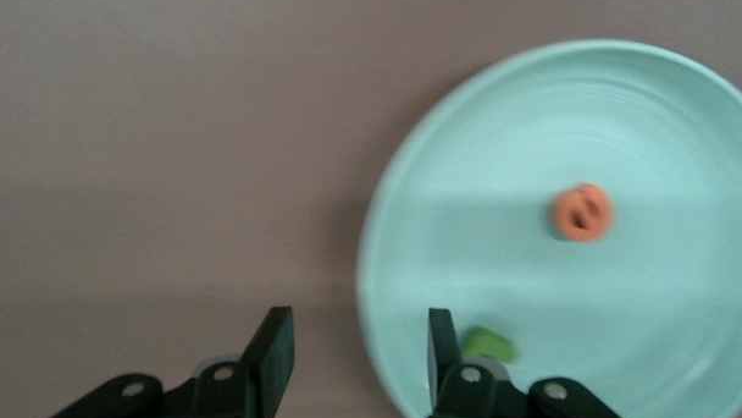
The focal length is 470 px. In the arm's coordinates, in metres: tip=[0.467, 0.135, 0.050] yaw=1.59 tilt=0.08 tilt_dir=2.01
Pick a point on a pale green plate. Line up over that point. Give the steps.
Pale green plate: pixel (660, 313)
Where the gripper would land: (361, 300)
Error right in the image ~ 0.145 m
Error up in the image ~ -0.021 m
Image right, in the arm's axes = (cos(yaw), sin(yaw)) = (cos(1.59), sin(1.59)) = (-0.019, 1.000)
Image up, in the arm's axes = (-sin(yaw), cos(yaw)) = (-1.000, -0.019)
Move = error right * image right + error up * image up = 0.145 * (-0.019, 1.000) + (-0.021) * (-1.000, -0.019) = (0.018, 0.145) m
New position = tip + move = (0.467, 0.135) + (0.018, 0.145) = (0.485, 0.280) m
Distance to move = sqrt(0.018**2 + 0.145**2) = 0.146 m
Lined up before moving (within 0.02 m)? 0.146 >= 0.02, so no
